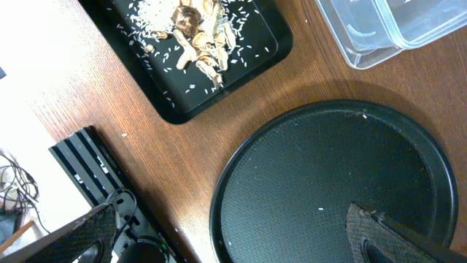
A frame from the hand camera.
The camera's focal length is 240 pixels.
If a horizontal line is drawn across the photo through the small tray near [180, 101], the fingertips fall below it.
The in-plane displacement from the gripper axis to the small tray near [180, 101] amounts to 0.074 meters left and 0.035 meters down.
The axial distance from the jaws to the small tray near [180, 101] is 0.242 meters.
